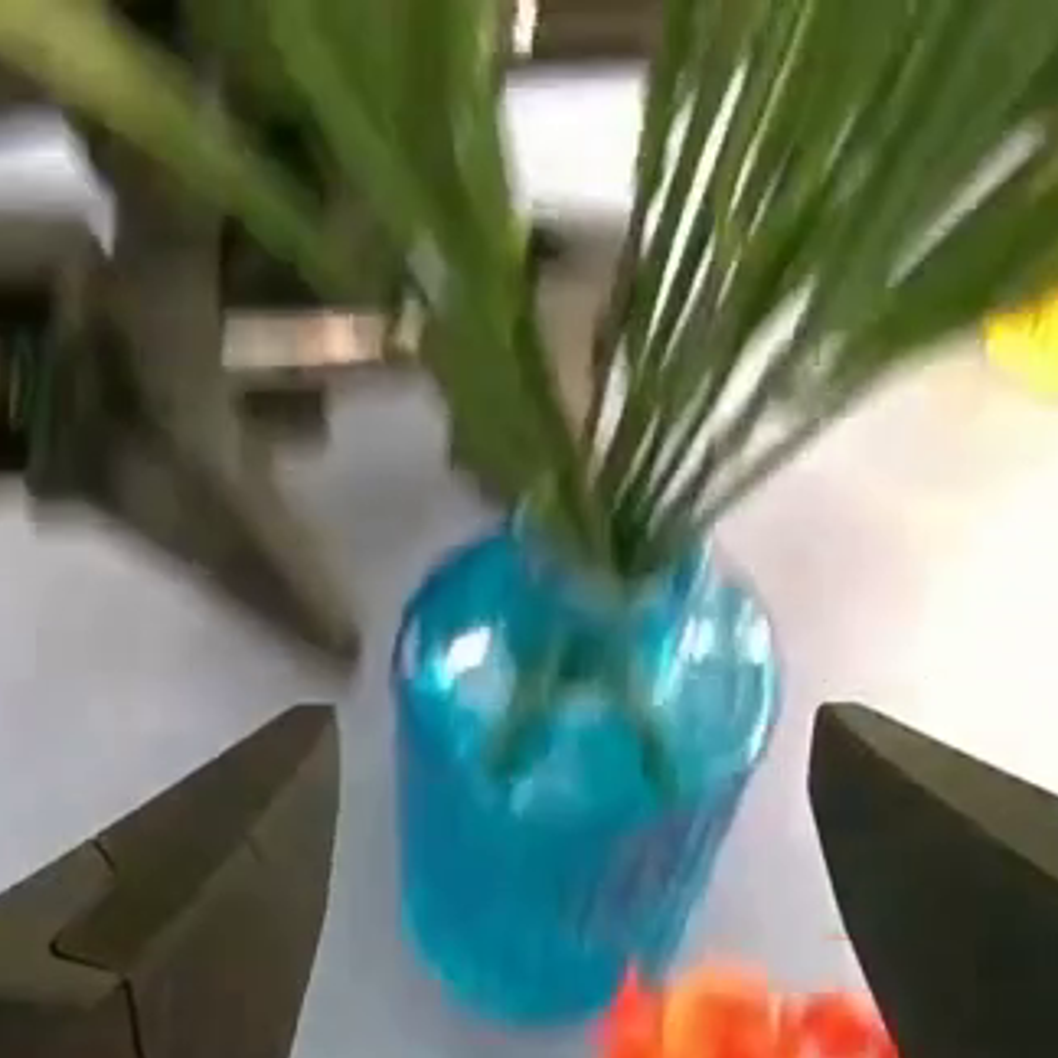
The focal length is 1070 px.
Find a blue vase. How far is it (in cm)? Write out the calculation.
Pixel: (589, 690)
Edge pixels: (400, 748), (734, 809)
Apparent size = √((734 - 400)² + (809 - 748)²) = 340 px
Actual size ≈ 5.2 cm
Depth = focal length · actual size / apparent size = 1070 · 5.2 / 340 = 16.4 cm
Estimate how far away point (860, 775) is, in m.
0.094
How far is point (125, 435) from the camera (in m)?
0.201
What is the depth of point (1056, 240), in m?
0.095
